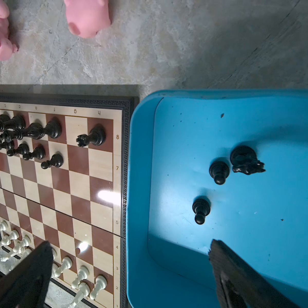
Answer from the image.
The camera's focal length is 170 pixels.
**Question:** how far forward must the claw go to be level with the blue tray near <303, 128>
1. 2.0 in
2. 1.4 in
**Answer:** 1

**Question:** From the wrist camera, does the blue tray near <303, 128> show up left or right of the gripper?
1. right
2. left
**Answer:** 1

